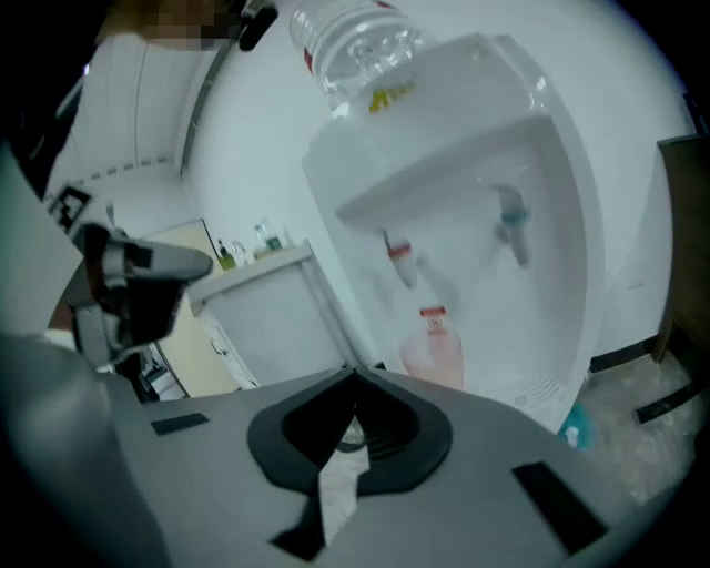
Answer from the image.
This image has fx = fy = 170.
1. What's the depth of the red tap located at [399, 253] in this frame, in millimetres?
217 millimetres
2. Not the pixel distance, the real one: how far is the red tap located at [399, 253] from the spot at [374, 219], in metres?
0.056 metres
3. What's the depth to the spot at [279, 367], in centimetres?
55.7 centimetres
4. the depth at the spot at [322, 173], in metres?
0.196 metres
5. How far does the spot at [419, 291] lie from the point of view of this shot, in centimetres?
22.4 centimetres
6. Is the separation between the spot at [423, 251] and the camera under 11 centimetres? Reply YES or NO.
NO
